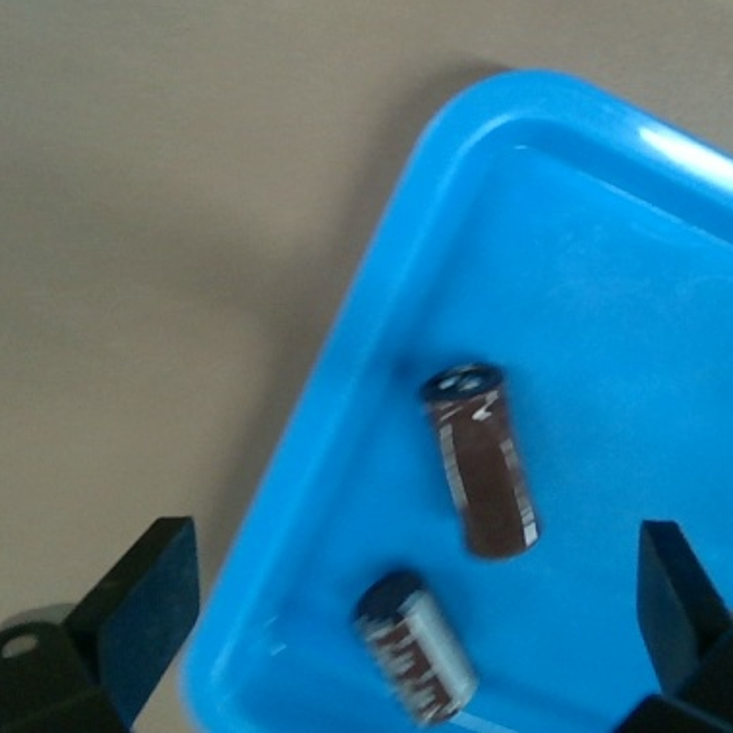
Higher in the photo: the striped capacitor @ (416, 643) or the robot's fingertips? The robot's fingertips are higher in the photo.
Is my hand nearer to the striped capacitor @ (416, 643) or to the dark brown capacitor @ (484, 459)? The dark brown capacitor is nearest.
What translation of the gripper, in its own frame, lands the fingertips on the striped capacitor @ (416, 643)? Go 0.007 m left, 0.074 m down and 0.091 m forward.
